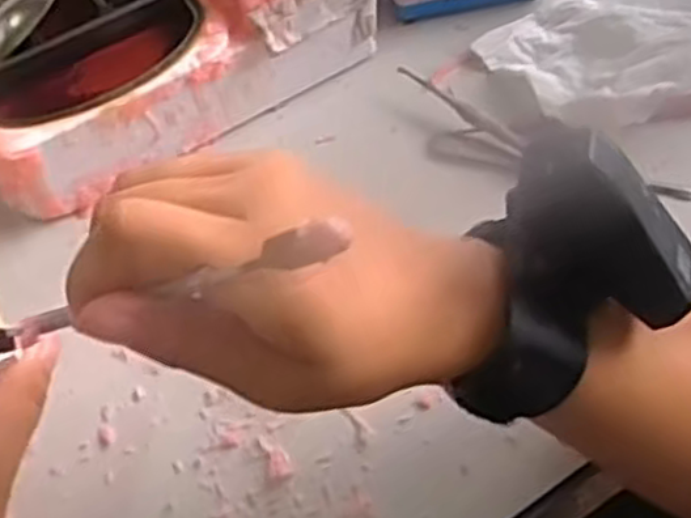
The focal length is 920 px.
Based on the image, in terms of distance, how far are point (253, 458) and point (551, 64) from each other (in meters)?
0.232

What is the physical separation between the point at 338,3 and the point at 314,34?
0.061 feet

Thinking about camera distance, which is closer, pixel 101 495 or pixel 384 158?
pixel 101 495

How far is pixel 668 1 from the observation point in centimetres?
46.7

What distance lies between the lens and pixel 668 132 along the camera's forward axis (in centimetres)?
42.1

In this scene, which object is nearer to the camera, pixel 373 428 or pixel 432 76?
pixel 373 428

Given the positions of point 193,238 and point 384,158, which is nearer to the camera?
point 193,238

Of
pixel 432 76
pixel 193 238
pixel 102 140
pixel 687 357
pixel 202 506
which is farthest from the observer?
pixel 432 76

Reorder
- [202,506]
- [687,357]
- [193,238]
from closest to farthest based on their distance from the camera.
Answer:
[193,238] < [687,357] < [202,506]

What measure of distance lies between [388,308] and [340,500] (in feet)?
0.403

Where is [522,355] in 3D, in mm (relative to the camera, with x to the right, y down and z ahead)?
(55, 29, 284)

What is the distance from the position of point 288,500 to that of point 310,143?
0.550 feet

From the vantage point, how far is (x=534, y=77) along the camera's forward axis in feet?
1.406

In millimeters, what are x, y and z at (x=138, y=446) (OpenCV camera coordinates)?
(-80, 72, 382)

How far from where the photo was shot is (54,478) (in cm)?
37.9

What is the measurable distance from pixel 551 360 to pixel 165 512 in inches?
6.51

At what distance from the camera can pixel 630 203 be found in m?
0.260

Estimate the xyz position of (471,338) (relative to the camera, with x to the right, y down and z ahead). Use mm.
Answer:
(39, 23, 281)

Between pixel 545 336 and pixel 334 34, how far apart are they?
212mm

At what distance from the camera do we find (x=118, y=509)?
14.58 inches

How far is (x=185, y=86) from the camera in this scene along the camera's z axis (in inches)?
16.13

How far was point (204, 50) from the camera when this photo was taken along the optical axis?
409 mm

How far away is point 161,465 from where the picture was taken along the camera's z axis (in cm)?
37.7
